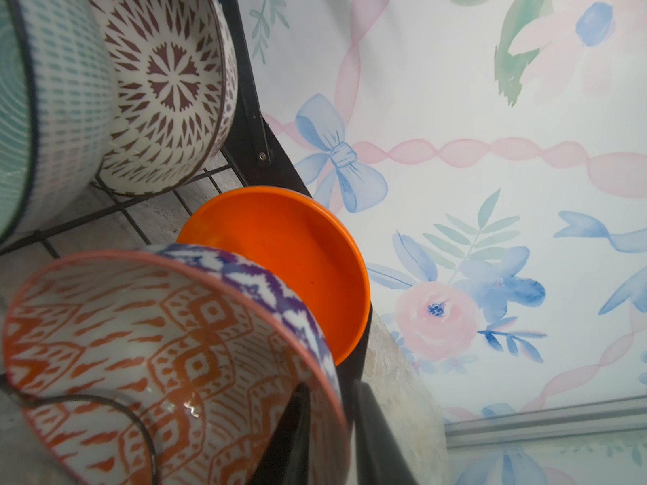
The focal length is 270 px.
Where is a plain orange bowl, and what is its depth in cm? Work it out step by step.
Position in the image: (270, 224)
Endpoints: (216, 197), (368, 314)
Span in the image = sqrt((368 - 216)^2 + (314 - 197)^2) = 192 px
Real span: about 9.8 cm
Depth = focal length * real span / span in the image = 270 * 9.8 / 192 = 13.8 cm
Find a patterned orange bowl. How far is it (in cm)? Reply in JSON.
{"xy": [171, 329], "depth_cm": 12.6}
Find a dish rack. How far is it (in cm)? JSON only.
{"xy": [260, 164], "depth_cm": 21.8}
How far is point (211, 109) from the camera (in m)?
0.158
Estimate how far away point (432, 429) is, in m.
0.426
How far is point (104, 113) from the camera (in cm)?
8.1
